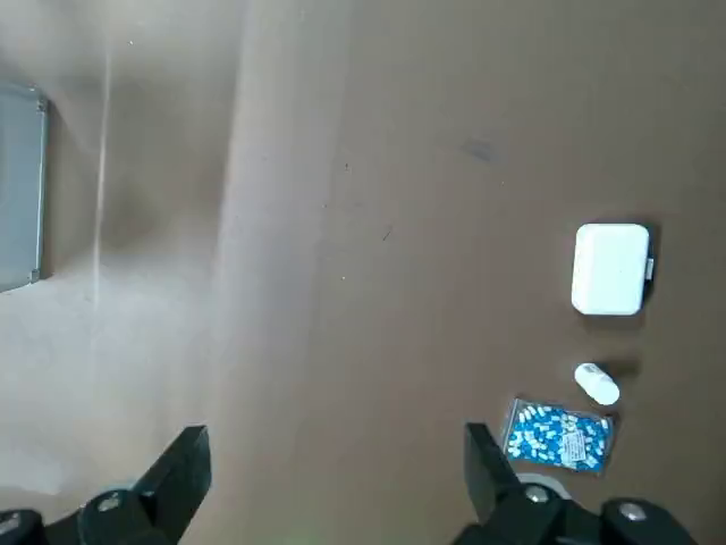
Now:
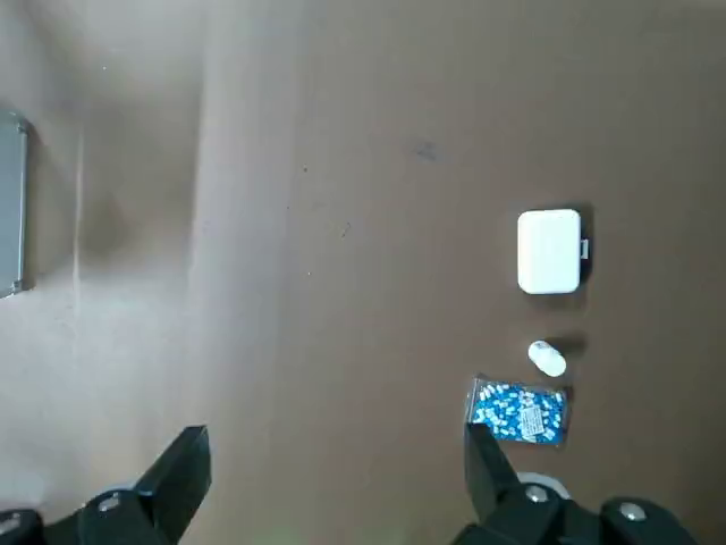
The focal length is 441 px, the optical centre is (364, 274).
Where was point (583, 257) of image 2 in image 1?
[647, 277]
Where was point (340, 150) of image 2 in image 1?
[386, 145]
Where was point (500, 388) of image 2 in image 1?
[542, 411]
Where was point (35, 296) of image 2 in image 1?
[52, 286]
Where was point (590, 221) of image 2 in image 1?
[657, 239]
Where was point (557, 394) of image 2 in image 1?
[603, 420]
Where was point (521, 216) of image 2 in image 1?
[580, 228]
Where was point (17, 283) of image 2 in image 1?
[35, 272]
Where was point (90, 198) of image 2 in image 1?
[112, 184]
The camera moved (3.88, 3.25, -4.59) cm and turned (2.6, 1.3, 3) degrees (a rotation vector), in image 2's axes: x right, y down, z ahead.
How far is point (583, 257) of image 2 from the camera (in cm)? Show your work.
Same point in image 1: (647, 277)
Lens distortion: small
With the camera's turn undone = (647, 277) rotated by (-2.6, -1.3, -3) degrees = (634, 282)
Shift in x = 634 - 583 = 51 px
Pixels from centre = 634 - 364 = 270 px
Depth = (focal length · move right - pixels from centre · move ahead) / shift = (441 · 3.88 - 270 · (-4.59)) / 51 = (1711.08 - (-1239.3)) / 51 = 2950.38 / 51 = 57.9 cm
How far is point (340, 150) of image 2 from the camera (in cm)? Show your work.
Same point in image 1: (386, 145)
Lens distortion: small
With the camera's turn undone = (386, 145) rotated by (-2.6, -1.3, -3) degrees = (370, 166)
Shift in x = 370 - 340 = 30 px
Pixels from centre = 370 - 364 = 6 px
Depth = (focal length · move right - pixels from centre · move ahead) / shift = (441 · 3.88 - 6 · (-4.59)) / 30 = (1711.08 - (-27.54)) / 30 = 1738.62 / 30 = 58.0 cm
